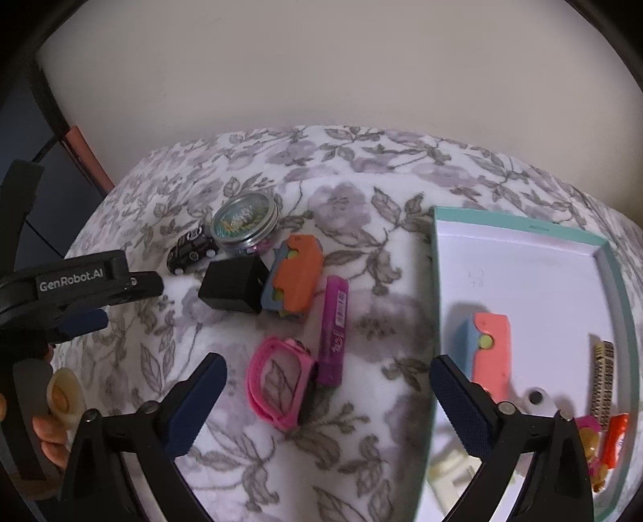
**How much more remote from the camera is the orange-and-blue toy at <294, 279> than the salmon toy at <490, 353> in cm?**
The depth of the orange-and-blue toy at <294, 279> exceeds that of the salmon toy at <490, 353> by 5.7 cm.

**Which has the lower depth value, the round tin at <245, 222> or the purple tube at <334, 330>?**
Comparing the round tin at <245, 222> with the purple tube at <334, 330>, the nearer to the camera is the purple tube.

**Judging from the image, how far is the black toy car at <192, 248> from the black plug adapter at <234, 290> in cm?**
Between the black toy car at <192, 248> and the black plug adapter at <234, 290>, the distance is 9.4 cm.

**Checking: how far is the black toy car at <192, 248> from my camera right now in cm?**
The camera is separated from the black toy car at <192, 248> by 22.8 cm.

